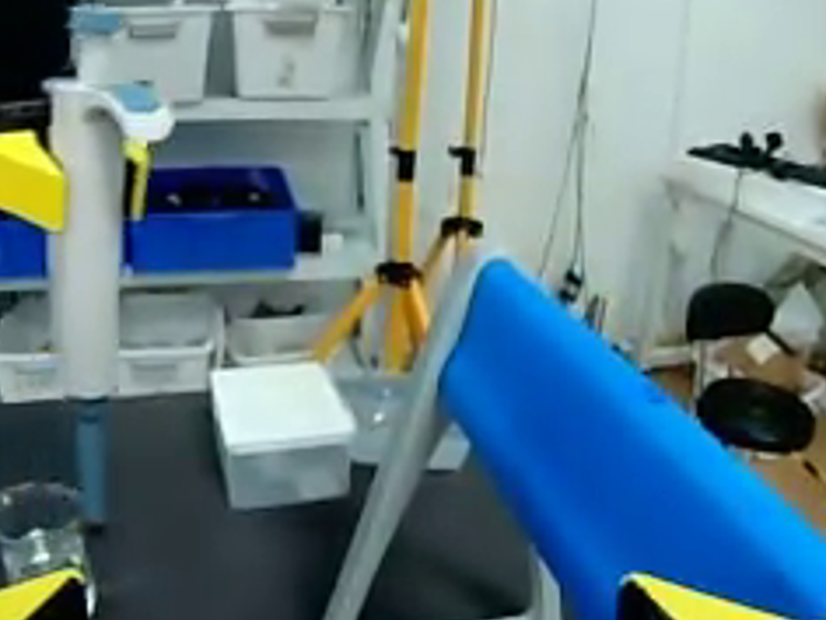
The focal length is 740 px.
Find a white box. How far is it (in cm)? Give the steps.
Location: (285, 418)
Edges: (223, 441), (351, 424)
Size in pixels = sqrt((351 - 223)^2 + (441 - 424)^2) = 129 px
True size: about 10.3 cm
Depth = focal length * true size / size in pixels = 740 * 10.3 / 129 = 59.1 cm
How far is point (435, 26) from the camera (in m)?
2.241
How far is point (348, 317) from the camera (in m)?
1.905
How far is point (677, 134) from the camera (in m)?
2.630
